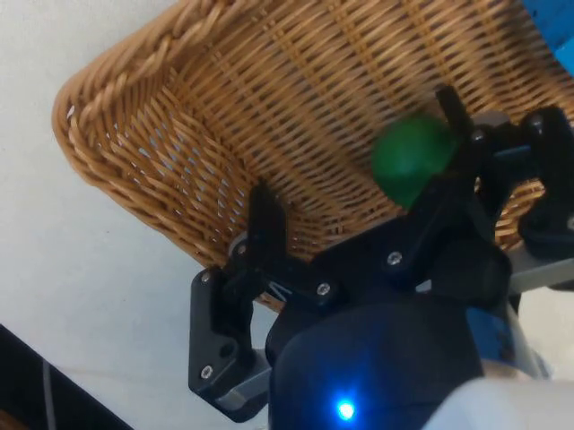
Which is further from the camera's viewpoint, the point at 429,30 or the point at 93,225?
the point at 93,225

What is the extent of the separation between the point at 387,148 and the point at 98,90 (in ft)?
0.391

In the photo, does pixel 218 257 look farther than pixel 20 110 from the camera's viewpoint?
No

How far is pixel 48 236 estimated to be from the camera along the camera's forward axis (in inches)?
14.56

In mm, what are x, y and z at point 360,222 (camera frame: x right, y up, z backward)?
(41, 1, -314)

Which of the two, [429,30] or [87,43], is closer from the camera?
[429,30]

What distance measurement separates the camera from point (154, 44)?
7.44 inches

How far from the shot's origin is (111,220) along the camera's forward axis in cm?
35.5

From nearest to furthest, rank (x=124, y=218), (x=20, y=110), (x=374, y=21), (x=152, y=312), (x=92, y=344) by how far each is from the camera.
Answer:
(x=374, y=21), (x=20, y=110), (x=124, y=218), (x=152, y=312), (x=92, y=344)

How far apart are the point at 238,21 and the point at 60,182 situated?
0.165 meters

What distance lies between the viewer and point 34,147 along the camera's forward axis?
0.315 meters

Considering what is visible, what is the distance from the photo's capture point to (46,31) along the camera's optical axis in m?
0.262

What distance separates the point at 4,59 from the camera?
27.4cm

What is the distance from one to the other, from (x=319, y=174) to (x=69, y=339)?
293 millimetres

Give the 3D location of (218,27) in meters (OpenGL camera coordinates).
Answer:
(-0.024, 0.067, -0.185)

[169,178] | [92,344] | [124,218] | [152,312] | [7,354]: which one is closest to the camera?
[169,178]

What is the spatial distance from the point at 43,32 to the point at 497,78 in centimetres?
21.2

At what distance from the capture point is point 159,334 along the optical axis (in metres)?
0.451

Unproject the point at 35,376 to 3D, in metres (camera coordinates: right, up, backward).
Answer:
(-0.294, -0.177, -0.639)

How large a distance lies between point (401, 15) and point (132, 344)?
0.352m

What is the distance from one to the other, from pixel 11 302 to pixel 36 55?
234 millimetres

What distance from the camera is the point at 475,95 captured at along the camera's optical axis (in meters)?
0.253

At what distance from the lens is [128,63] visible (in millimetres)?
196
